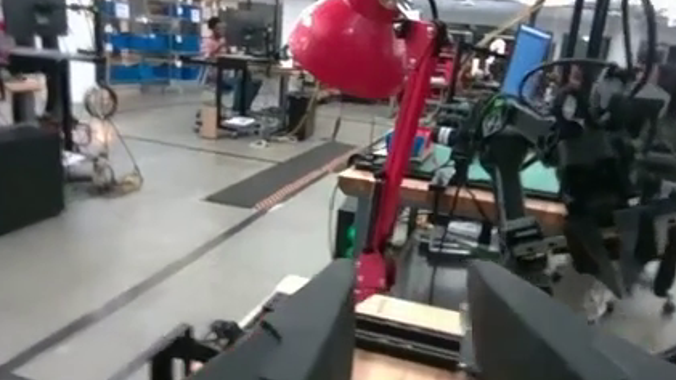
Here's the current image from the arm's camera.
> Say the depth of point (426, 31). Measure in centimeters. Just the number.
42.3
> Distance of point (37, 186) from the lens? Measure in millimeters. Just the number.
3490
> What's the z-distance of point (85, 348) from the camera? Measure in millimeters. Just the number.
2267
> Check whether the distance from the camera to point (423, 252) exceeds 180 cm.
yep
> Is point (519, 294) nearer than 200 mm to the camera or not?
yep
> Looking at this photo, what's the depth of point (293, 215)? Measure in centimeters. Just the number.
407.7
